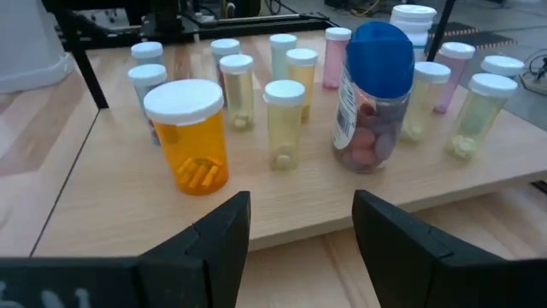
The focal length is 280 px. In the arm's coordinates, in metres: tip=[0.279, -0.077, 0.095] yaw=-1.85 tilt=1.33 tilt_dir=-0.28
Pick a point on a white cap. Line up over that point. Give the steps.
White cap: pixel (185, 101)
Going straight down, the gripper lands at: (296, 287)
Error right in the image ~ -0.064 m
Error up in the image ~ 0.070 m
Image right, in the arm's axes = (cos(yaw), sin(yaw)) = (cos(-1.85), sin(-1.85)) = (-0.276, -0.961)
Image up, in the arm's axes = (-sin(yaw), cos(yaw)) = (0.961, -0.276)
Move = error right * image right + error up * image up = -0.064 * (-0.276, -0.961) + 0.070 * (0.961, -0.276) = (0.085, 0.042) m
Target = tip + move = (0.279, -0.077) + (0.085, 0.042) = (0.364, -0.035) m
Distance to move = sqrt(0.085**2 + 0.042**2) = 0.095 m
Lined up before moving (within 0.02 m)? 0.095 >= 0.02, so no
